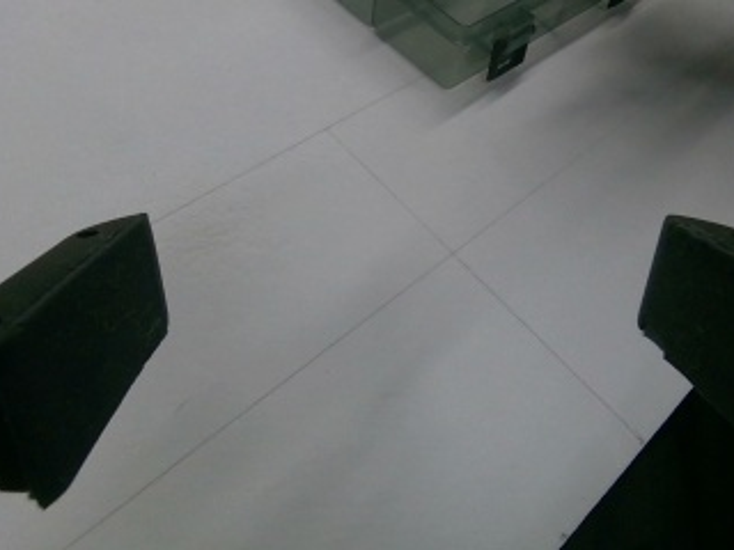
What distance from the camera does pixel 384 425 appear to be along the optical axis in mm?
187

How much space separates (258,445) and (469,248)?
0.12 meters

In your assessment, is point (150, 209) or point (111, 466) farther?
point (150, 209)

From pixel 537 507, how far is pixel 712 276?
13.2cm

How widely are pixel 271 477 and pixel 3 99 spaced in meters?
0.23

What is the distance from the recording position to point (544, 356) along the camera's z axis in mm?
206

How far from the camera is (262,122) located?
0.25 m

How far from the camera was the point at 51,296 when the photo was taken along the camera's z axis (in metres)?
0.07

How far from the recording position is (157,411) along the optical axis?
7.15 inches

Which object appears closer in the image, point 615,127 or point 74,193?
point 74,193

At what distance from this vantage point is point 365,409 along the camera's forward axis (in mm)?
189

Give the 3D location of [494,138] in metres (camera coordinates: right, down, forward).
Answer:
(0.067, -0.072, 0.261)

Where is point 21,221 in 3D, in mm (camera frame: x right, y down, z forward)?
(-149, -23, 214)

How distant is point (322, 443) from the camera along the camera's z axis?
0.597 feet

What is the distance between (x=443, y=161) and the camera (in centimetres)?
25.1

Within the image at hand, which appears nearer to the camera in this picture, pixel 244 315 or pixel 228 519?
pixel 228 519

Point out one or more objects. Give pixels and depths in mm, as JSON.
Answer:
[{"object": "box", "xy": [457, 35], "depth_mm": 238}]

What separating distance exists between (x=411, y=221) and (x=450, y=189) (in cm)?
2.8
